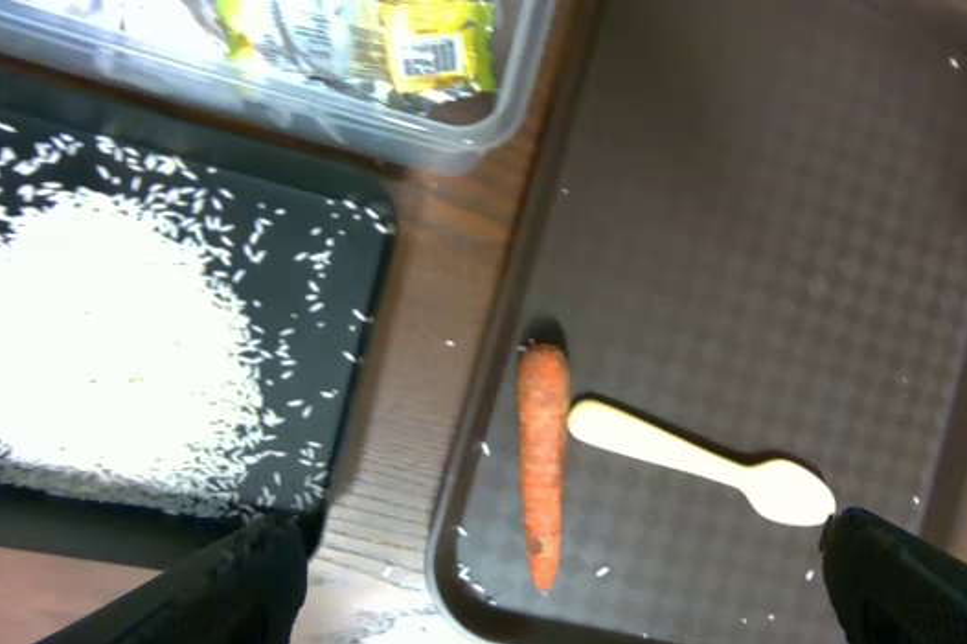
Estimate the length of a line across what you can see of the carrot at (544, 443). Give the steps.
Actual span ≈ 13.0 cm
Endpoints: (544, 345), (544, 593)
Span in the image = 593 - 345 = 248 px
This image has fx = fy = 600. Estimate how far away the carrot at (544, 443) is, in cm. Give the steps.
Distance from the camera = focal length · actual span / span in the image = 600 · 13.0 / 248 = 31.5 cm
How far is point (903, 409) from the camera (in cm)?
35.8
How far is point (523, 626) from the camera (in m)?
0.31
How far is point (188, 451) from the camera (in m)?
0.28
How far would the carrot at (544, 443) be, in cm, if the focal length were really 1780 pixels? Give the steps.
Distance from the camera = focal length · actual span / span in the image = 1780 · 13.0 / 248 = 93.3 cm
